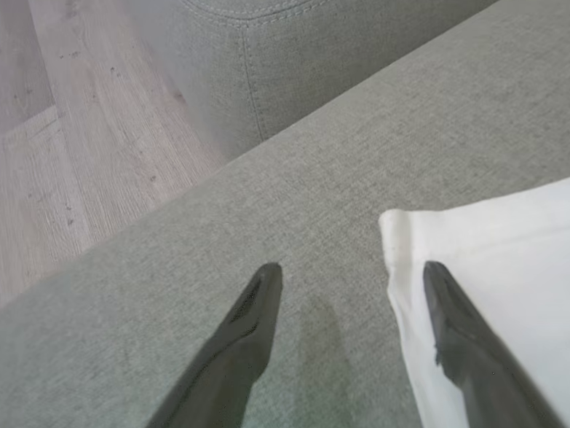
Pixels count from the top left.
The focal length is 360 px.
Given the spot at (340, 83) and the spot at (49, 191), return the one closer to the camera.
The spot at (340, 83).
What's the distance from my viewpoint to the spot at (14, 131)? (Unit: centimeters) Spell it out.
Eighty-six centimetres.
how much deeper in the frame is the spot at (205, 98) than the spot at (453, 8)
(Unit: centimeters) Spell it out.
Five centimetres.
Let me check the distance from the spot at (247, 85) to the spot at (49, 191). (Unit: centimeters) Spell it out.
Sixty-one centimetres.
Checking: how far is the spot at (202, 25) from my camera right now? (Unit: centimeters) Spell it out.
Twenty-nine centimetres.
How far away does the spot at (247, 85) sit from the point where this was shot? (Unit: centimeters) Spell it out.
Twenty-nine centimetres.
